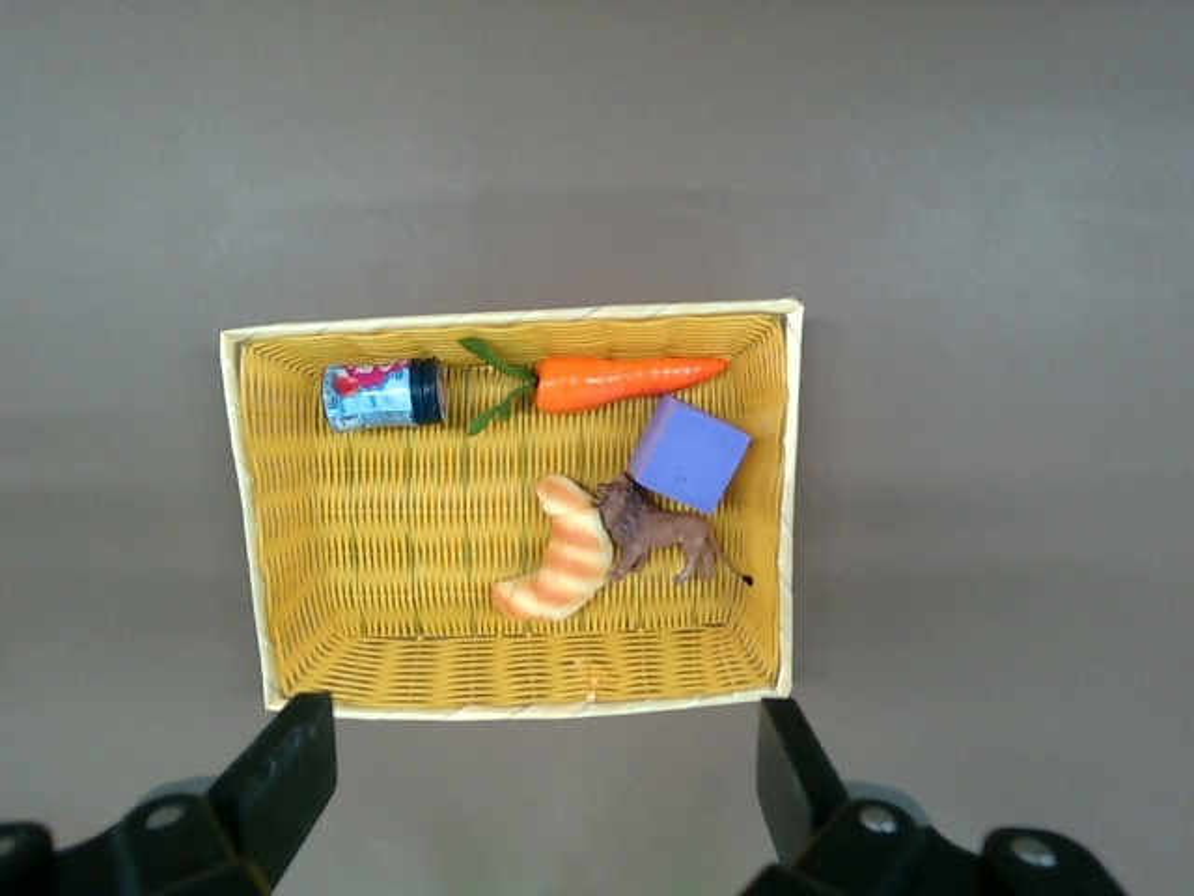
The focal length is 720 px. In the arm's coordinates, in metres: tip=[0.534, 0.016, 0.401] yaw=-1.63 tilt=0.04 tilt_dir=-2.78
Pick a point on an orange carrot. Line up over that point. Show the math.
Orange carrot: at (573, 383)
Going straight down, the gripper lands at: (574, 451)
Gap right in the image ~ 0.001 m
Gap up in the image ~ 0.054 m
Image right, in the arm's axes = (cos(yaw), sin(yaw)) = (cos(-1.63), sin(-1.63)) = (-0.059, -0.998)
Image up, in the arm's axes = (-sin(yaw), cos(yaw)) = (0.998, -0.059)
Move = gap right * image right + gap up * image up = 0.001 * (-0.059, -0.998) + 0.054 * (0.998, -0.059) = (0.054, -0.004) m
New position = tip + move = (0.534, 0.016) + (0.054, -0.004) = (0.588, 0.012) m
Length of the move = sqrt(0.054**2 + (-0.004)**2) = 0.054 m
Already lined up (within 0.02 m)? 0.054 >= 0.02, so no
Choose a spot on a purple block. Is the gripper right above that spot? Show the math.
Purple block: at (685, 458)
Going straight down, the gripper lands at: (574, 451)
Gap right in the image ~ 0.077 m
Gap up in the image ~ 0.003 m
Image right, in the arm's axes = (cos(yaw), sin(yaw)) = (cos(-1.63), sin(-1.63)) = (-0.059, -0.998)
Image up, in the arm's axes = (-sin(yaw), cos(yaw)) = (0.998, -0.059)
Move = gap right * image right + gap up * image up = 0.077 * (-0.059, -0.998) + 0.003 * (0.998, -0.059) = (-0.002, -0.077) m
New position = tip + move = (0.534, 0.016) + (-0.002, -0.077) = (0.532, -0.061) m
Length of the move = sqrt((-0.002)**2 + (-0.077)**2) = 0.077 m
Lined up (within 0.02 m)? 0.077 >= 0.02, so no
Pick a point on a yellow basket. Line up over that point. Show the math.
Yellow basket: at (383, 532)
Going straight down, the gripper lands at: (574, 451)
Gap right in the image ~ -0.151 m
Gap up in the image ~ -0.062 m
Image right, in the arm's axes = (cos(yaw), sin(yaw)) = (cos(-1.63), sin(-1.63)) = (-0.059, -0.998)
Image up, in the arm's axes = (-sin(yaw), cos(yaw)) = (0.998, -0.059)
Move = gap right * image right + gap up * image up = -0.151 * (-0.059, -0.998) + (-0.062) * (0.998, -0.059) = (-0.053, 0.154) m
New position = tip + move = (0.534, 0.016) + (-0.053, 0.154) = (0.481, 0.170) m
Length of the move = sqrt((-0.053)**2 + 0.154**2) = 0.163 m
Already lined up (within 0.02 m)? 0.163 >= 0.02, so no
